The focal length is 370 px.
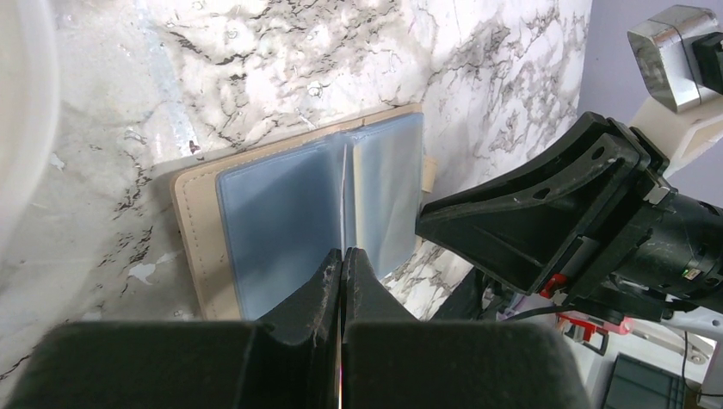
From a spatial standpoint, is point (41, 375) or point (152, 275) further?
point (152, 275)

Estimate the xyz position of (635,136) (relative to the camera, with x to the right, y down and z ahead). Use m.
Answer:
(0.148, -0.037, 0.197)

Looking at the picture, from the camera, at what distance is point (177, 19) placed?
12.0cm

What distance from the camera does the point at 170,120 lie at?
125 millimetres

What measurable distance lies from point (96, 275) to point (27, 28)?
70 mm

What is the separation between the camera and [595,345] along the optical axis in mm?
2427

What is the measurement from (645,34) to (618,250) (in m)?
0.104

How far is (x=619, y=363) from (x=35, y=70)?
3.036m

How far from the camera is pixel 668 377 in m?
2.178

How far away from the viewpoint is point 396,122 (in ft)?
0.679

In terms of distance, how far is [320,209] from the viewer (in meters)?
0.182

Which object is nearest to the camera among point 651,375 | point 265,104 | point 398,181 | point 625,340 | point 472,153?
point 265,104

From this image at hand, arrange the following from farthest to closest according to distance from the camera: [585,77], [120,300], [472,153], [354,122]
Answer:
[585,77] → [472,153] → [354,122] → [120,300]

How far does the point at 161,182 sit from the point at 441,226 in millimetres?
163

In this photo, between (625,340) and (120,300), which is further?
(625,340)

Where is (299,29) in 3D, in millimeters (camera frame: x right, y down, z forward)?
(-26, -73, 155)

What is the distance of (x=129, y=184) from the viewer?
119mm

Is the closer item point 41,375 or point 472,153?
point 41,375

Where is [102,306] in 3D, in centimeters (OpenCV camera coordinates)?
(-8.4, 3.3, 12.1)

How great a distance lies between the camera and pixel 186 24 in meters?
0.122

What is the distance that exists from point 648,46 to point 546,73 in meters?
0.266

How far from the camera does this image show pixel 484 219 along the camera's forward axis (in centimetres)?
22.3

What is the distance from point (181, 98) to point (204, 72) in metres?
0.012
